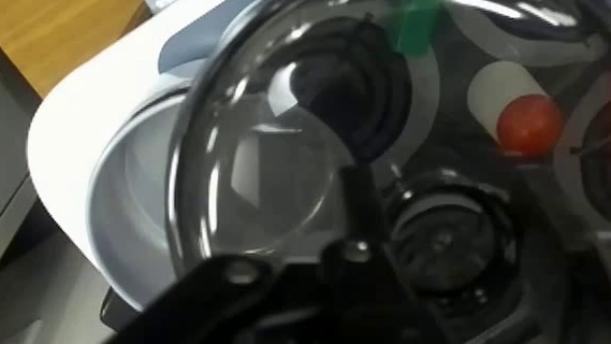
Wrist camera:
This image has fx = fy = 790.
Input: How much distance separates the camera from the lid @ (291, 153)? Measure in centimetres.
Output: 18.6 cm
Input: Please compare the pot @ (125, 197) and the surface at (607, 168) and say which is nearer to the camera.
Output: The surface at (607, 168)
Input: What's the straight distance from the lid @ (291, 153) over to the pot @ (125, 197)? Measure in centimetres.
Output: 22.5 cm
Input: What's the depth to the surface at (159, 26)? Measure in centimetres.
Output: 37.1 cm
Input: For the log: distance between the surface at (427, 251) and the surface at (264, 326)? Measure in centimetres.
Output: 6.8 cm
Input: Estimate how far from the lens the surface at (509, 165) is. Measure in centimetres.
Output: 18.2 cm
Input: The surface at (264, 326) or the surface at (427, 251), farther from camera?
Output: The surface at (427, 251)
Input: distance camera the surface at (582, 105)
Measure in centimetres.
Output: 18.3 cm
